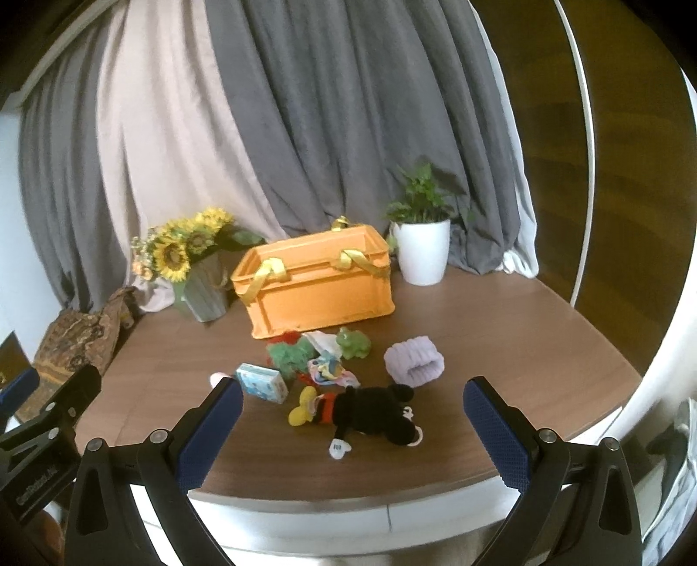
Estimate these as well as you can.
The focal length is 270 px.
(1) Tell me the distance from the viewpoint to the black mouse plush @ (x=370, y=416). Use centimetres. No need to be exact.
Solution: Roughly 29 centimetres
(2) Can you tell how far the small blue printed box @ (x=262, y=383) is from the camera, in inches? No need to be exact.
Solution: Roughly 14 inches
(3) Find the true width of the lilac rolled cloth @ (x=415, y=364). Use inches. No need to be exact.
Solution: Roughly 3 inches
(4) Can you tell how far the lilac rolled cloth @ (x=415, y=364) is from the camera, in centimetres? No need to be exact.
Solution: Roughly 34 centimetres
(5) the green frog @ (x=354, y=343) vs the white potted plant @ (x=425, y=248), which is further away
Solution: The white potted plant
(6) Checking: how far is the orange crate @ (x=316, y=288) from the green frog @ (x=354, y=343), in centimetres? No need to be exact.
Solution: Roughly 12 centimetres
